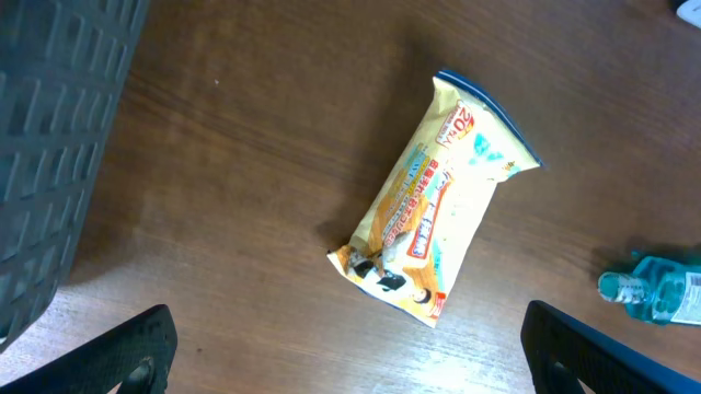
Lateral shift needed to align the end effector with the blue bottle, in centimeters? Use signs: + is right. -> +32.1
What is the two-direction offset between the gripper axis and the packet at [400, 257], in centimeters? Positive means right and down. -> [+4.0, +10.3]
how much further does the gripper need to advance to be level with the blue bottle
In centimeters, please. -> 21.7
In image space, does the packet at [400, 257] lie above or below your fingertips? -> Above
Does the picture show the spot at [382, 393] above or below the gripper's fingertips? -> Below
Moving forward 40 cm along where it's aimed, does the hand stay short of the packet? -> No
